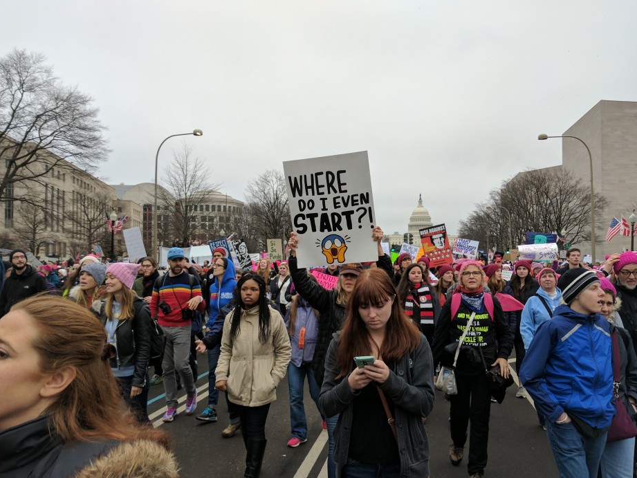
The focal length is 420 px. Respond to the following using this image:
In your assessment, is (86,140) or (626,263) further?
(86,140)

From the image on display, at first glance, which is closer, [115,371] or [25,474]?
[25,474]

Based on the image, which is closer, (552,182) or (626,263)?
(626,263)

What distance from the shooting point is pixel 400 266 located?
10155 mm

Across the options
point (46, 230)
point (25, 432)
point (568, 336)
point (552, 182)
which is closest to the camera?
point (25, 432)

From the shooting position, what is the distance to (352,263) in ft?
14.2

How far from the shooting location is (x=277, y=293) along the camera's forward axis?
361 inches

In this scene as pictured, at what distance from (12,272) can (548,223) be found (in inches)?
1962

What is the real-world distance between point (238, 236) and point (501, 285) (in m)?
44.1

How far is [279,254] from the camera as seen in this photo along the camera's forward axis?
1722cm

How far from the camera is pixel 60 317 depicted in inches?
58.1

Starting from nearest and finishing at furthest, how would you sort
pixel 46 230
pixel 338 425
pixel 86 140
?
pixel 338 425, pixel 86 140, pixel 46 230

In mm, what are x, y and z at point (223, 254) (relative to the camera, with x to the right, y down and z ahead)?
(-1585, 257, 6954)

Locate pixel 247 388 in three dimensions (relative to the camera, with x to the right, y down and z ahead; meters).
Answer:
(-0.68, 1.44, 3.99)

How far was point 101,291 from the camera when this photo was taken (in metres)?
5.19

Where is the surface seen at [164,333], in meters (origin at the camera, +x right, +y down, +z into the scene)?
(-2.21, 1.37, 6.02)

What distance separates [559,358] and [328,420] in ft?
5.99

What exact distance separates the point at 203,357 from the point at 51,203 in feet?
98.5

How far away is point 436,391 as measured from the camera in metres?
7.05

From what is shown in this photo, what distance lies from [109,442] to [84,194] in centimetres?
6351

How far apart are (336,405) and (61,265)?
30.0 metres

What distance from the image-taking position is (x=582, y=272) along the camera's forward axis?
3062 millimetres

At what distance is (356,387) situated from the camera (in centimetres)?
214
